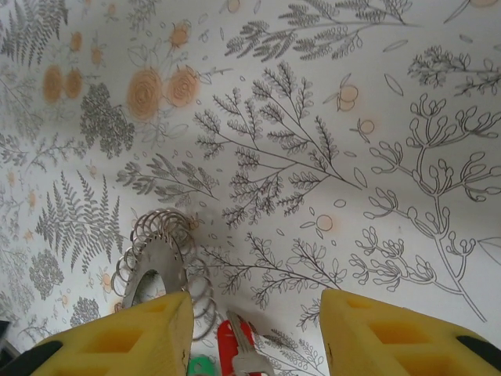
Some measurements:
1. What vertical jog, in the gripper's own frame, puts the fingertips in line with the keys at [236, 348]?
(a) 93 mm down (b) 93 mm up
(a) 93 mm down
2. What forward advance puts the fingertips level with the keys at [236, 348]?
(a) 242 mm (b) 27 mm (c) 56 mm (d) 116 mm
(c) 56 mm
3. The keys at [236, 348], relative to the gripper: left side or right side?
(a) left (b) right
(a) left
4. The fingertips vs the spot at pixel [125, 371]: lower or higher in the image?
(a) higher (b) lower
(a) higher
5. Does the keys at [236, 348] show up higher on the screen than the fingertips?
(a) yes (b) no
(b) no
